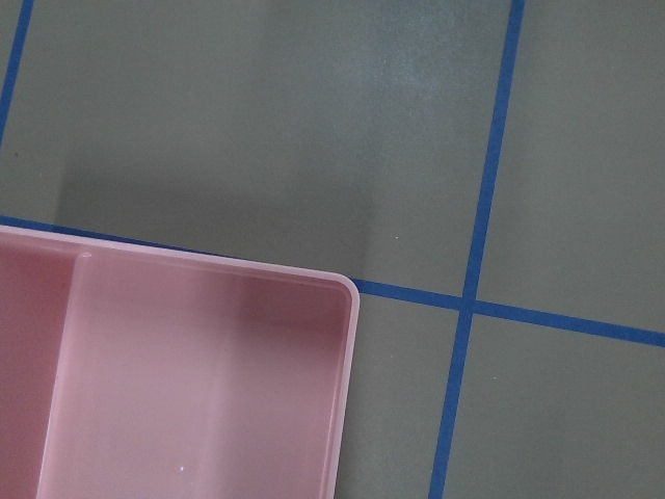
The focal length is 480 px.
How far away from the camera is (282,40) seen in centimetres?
38.7

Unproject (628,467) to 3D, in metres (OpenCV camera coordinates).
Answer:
(0.213, 0.159, 0.346)

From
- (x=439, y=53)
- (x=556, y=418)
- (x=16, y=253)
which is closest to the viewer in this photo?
(x=16, y=253)

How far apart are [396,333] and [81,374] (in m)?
0.251

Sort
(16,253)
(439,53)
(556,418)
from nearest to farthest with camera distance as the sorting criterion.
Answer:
(16,253), (556,418), (439,53)

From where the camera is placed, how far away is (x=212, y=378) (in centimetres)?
37.3

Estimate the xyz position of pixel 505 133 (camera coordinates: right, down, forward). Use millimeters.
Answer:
(131, -87, 367)

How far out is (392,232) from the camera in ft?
1.215

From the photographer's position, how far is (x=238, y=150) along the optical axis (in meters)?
0.384

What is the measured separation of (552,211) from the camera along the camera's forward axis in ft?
1.185

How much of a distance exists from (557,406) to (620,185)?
171 millimetres

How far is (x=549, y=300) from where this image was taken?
357 mm

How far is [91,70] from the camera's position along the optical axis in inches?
15.72

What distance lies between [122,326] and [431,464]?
26.1 centimetres

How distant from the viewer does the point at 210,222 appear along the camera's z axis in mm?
383

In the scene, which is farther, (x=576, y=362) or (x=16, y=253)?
(x=576, y=362)

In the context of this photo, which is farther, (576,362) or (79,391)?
(79,391)

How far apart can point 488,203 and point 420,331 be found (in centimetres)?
11.0

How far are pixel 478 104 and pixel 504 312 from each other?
160mm

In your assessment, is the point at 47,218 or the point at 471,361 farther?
the point at 47,218

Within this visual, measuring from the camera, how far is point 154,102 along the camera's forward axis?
0.393 meters

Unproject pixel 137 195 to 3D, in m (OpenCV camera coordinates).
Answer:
(-0.159, -0.042, 0.389)

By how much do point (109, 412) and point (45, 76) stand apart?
28.3 centimetres
